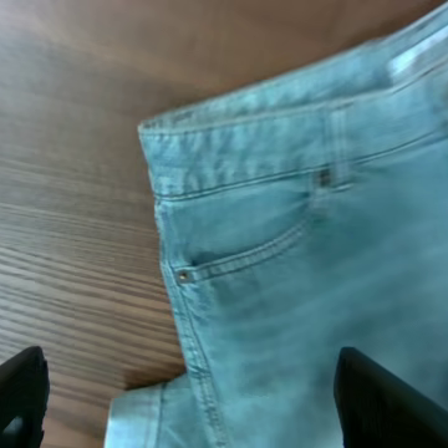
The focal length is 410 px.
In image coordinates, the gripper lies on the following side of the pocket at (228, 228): left.
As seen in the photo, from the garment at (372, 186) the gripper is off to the left.
